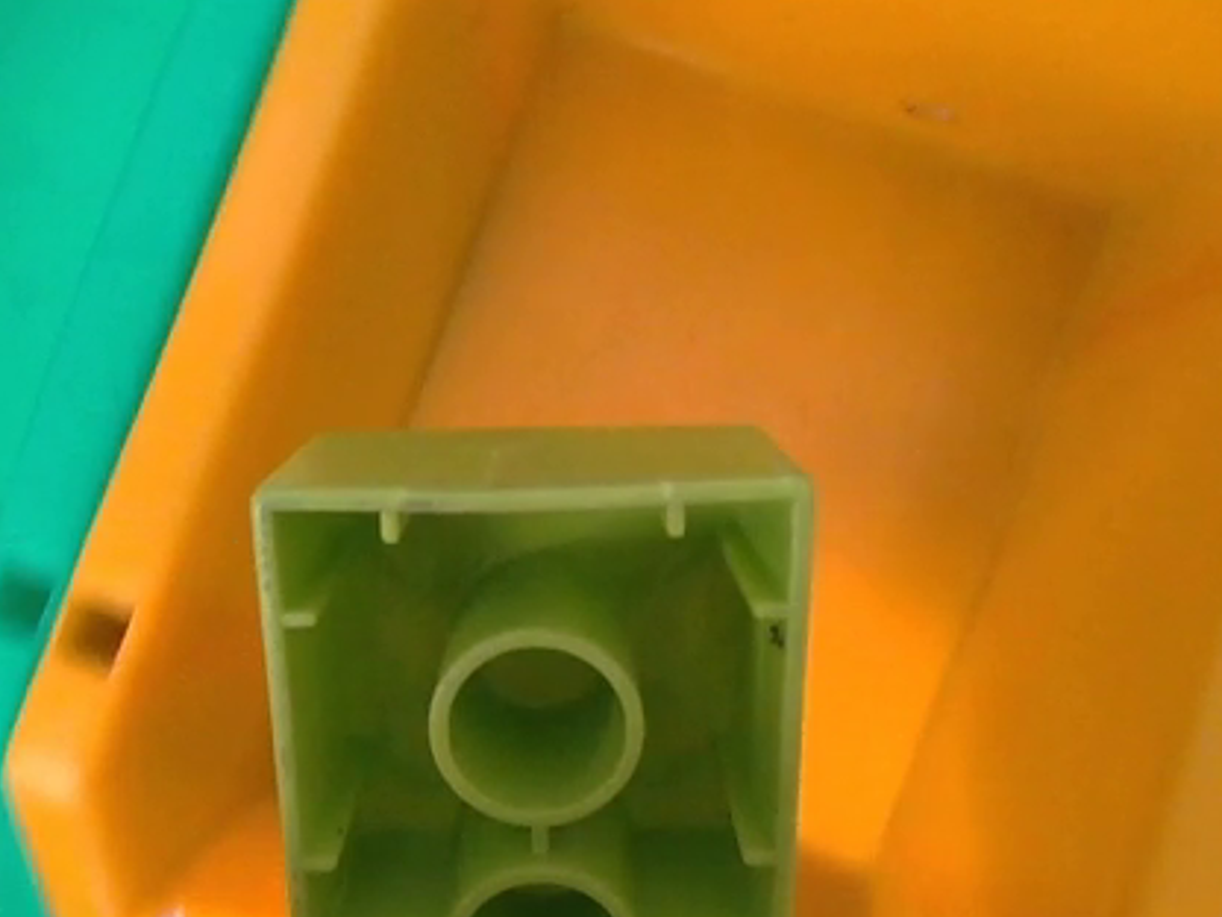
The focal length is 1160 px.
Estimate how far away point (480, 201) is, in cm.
19.2
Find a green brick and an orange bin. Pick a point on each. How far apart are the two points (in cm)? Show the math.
Green brick: at (533, 633), depth: about 7.0 cm
Orange bin: at (1029, 174), depth: about 18.8 cm
Offset in the image plane: about 10.5 cm
Depth offset = 18.8 - 7.0 = 11.8 cm
Straight-line distance = sqrt(offset in the image plane^2 + depth offset^2) = sqrt(10.5^2 + 11.8^2) = 15.8 cm
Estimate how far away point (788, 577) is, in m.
0.066
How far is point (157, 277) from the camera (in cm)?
12.0
